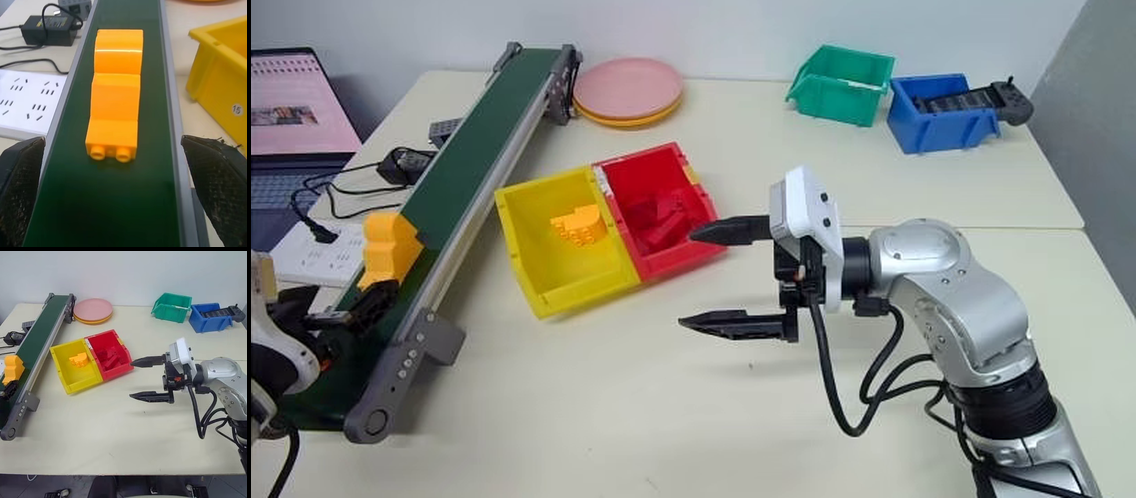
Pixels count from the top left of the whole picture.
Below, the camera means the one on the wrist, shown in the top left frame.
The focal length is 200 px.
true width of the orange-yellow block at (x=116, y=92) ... 29 mm.
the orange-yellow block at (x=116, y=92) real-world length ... 82 mm.
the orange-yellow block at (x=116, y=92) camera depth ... 123 mm.
